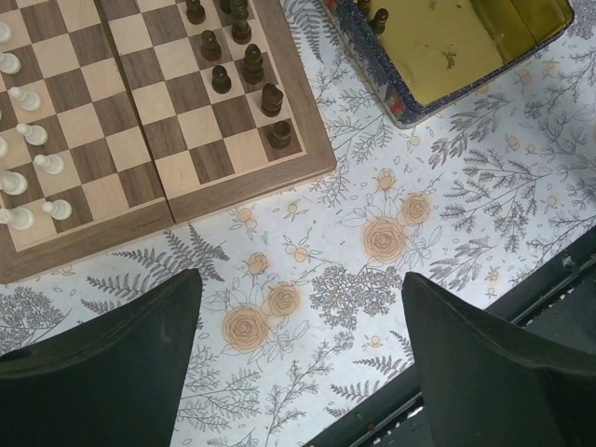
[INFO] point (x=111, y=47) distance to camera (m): 0.33
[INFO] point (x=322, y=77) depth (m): 0.37
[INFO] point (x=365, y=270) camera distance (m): 0.36
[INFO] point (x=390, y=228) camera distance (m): 0.37
